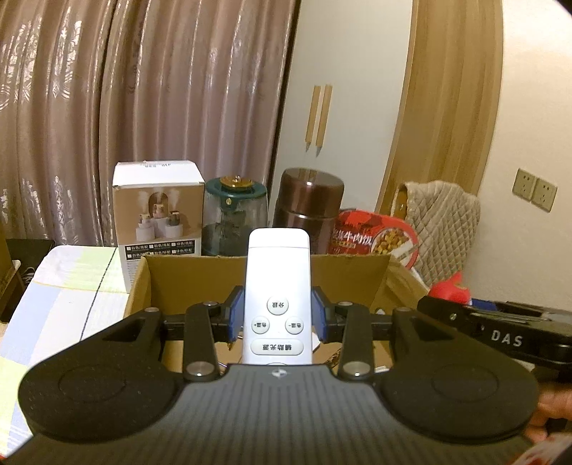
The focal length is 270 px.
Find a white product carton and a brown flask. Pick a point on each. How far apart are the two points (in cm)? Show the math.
White product carton: at (157, 211), depth ≈ 34.5 cm
Brown flask: at (307, 211), depth ≈ 43.5 cm
Gap in the image plane ≈ 21.6 cm
Depth gap = 43.5 - 34.5 = 9.0 cm
Total distance = √(gap in the image plane² + depth gap²) = √(21.6² + 9.0²) = 23.4 cm
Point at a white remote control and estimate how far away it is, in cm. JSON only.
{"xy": [279, 283], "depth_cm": 15.0}
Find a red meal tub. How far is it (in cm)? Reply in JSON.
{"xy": [375, 238], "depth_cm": 51.8}
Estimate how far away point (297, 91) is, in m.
1.061
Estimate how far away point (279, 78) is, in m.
1.148
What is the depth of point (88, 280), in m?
0.374
